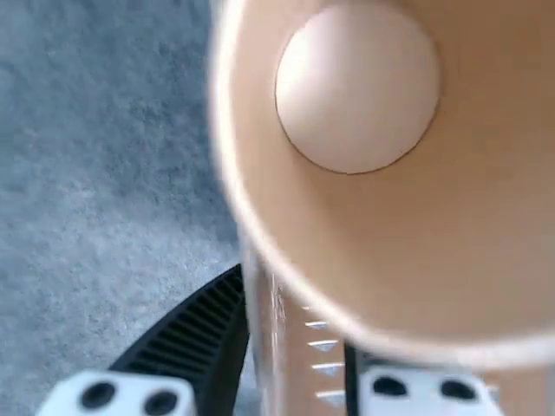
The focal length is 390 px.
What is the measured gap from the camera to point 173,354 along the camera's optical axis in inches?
3.49

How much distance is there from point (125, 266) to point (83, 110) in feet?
0.32

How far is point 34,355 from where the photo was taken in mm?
273

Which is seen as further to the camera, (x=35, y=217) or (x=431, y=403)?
(x=35, y=217)

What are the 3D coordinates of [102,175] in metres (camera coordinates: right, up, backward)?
(-0.104, 0.019, -0.233)

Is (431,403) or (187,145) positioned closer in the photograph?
(431,403)

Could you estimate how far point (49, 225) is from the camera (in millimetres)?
244

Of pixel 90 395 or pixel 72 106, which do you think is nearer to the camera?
pixel 90 395

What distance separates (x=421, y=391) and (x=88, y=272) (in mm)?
233

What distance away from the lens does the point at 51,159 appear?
0.23 metres

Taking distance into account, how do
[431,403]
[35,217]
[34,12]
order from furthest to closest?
[35,217] > [34,12] > [431,403]

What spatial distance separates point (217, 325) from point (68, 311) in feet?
0.68

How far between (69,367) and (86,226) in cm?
10.7

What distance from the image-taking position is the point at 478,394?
72 millimetres

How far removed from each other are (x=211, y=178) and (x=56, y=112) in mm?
94

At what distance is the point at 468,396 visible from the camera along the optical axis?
0.242ft

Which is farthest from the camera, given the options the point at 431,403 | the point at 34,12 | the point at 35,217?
the point at 35,217

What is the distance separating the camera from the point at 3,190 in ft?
0.78

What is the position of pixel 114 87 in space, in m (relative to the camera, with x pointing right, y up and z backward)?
(-0.090, 0.067, -0.217)

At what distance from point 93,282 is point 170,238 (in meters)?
0.06

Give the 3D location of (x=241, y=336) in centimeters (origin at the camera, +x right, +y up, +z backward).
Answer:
(-1.0, -3.7, -11.2)

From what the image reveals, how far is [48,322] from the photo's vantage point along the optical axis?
0.869 feet

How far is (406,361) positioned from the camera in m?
0.08
